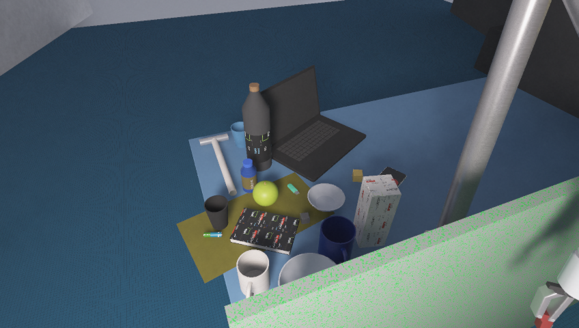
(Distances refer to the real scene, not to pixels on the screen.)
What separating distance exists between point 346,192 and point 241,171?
13.80 inches

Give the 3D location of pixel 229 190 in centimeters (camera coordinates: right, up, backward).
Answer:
(-19.5, -8.7, -102.1)

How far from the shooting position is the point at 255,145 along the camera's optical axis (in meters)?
1.05

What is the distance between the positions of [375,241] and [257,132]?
483 millimetres

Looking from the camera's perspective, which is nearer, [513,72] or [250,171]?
[513,72]

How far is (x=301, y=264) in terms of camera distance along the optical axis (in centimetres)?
80.9

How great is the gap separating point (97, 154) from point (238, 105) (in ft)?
3.71

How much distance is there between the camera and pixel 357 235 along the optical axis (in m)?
0.89

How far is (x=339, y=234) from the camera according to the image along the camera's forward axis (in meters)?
0.87

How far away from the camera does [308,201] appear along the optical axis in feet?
3.32

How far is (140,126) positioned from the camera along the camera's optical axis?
8.174 ft

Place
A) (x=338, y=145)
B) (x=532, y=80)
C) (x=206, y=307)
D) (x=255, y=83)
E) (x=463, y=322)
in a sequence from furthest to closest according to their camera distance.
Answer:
(x=532, y=80), (x=206, y=307), (x=338, y=145), (x=255, y=83), (x=463, y=322)

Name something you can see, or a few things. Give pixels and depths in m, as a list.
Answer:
- bottle (257, 128): 1.003 m
- cube (357, 175): 1.065 m
- cup (217, 206): 0.930 m

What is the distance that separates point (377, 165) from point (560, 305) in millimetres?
764

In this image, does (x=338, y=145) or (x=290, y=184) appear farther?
(x=338, y=145)

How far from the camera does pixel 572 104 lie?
1.41 metres

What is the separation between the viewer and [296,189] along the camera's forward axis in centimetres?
104.2

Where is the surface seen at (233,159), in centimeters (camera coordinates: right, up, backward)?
(-20.6, 1.6, -117.1)
